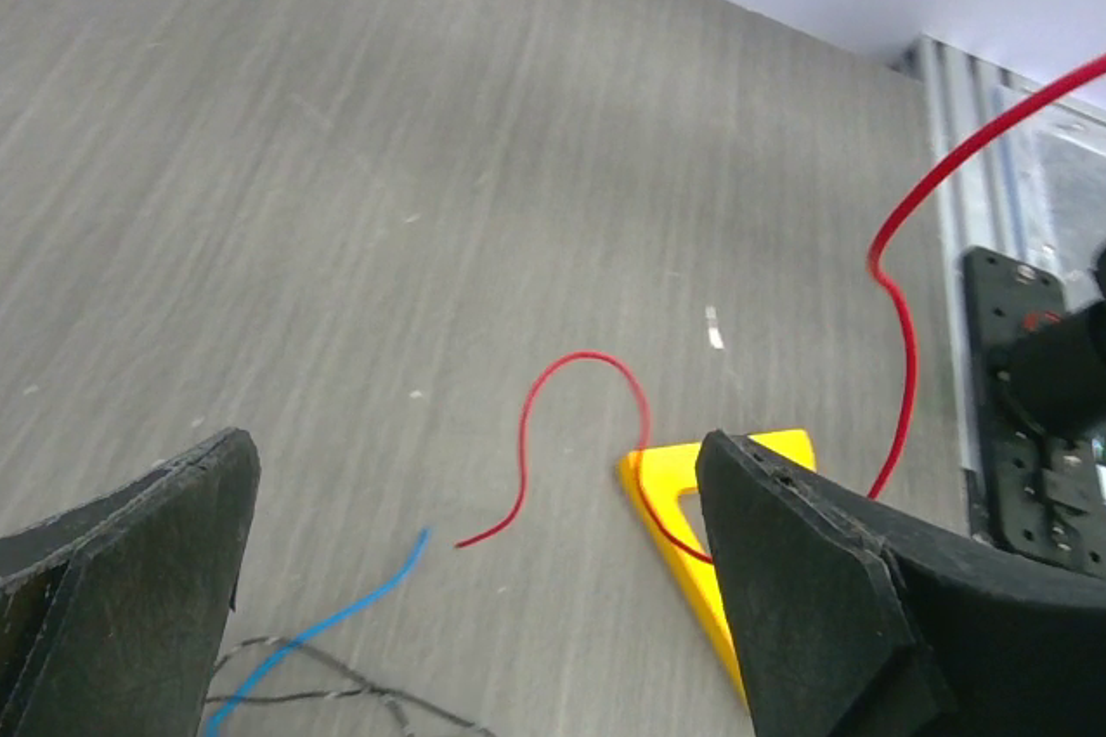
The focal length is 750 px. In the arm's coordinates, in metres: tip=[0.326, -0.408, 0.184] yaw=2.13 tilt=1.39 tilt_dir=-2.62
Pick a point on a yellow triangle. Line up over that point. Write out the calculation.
Yellow triangle: pixel (670, 481)
Spot straight below the gripper: (395, 611)
Error right in the image ≈ 0.115 m
Error up in the image ≈ 0.058 m
Image right, in the arm's axes = (cos(yaw), sin(yaw)) = (cos(2.13), sin(2.13)) = (-0.531, 0.848)
Image up, in the arm's axes = (-sin(yaw), cos(yaw)) = (-0.848, -0.531)
Move = error right × image right + error up × image up = 0.115 × (-0.531, 0.848) + 0.058 × (-0.848, -0.531) = (-0.110, 0.067) m
New position = tip + move = (0.326, -0.408) + (-0.110, 0.067) = (0.216, -0.341) m
Length of the move = √((-0.110)² + 0.067²) = 0.129 m
Lined up already (within 0.02 m)? 0.129 ≥ 0.02, so no
